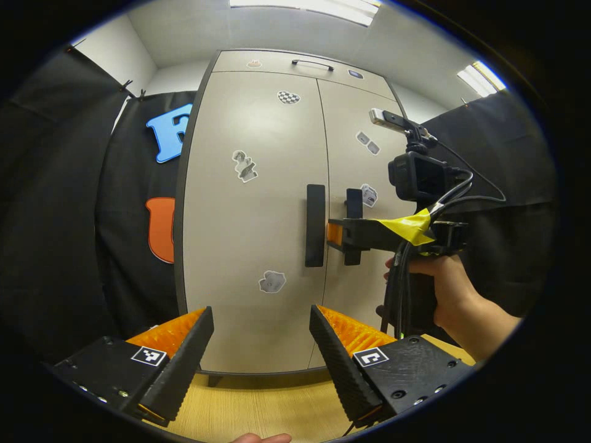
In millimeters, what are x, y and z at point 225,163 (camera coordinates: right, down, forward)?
(-110, -107, 289)

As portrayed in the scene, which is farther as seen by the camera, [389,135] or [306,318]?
[389,135]

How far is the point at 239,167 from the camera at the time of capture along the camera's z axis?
0.295 metres

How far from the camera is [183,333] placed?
8.7 cm

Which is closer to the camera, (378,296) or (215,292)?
(215,292)

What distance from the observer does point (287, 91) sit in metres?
0.325

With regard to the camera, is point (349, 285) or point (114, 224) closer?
point (349, 285)

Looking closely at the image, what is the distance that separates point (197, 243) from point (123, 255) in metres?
0.589

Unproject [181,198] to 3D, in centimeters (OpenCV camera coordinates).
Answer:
(-17.5, -4.2, 26.5)

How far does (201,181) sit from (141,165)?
599mm

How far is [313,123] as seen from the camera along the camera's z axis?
0.331m

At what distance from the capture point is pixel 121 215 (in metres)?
0.545

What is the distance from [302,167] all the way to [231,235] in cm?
17.4

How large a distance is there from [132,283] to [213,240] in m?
0.630

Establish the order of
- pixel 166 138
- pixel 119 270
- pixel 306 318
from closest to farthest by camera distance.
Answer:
pixel 306 318
pixel 119 270
pixel 166 138

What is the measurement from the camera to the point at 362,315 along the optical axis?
0.347 m

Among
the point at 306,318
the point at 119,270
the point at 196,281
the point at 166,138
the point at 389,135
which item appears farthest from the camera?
the point at 166,138

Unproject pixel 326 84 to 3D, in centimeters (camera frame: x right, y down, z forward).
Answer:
(8.7, -36.0, 35.0)

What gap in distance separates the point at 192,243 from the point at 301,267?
0.181 meters

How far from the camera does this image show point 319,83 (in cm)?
34.6

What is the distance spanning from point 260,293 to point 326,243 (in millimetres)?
144

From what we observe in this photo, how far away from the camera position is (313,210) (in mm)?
290

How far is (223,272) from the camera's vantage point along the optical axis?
0.285 m
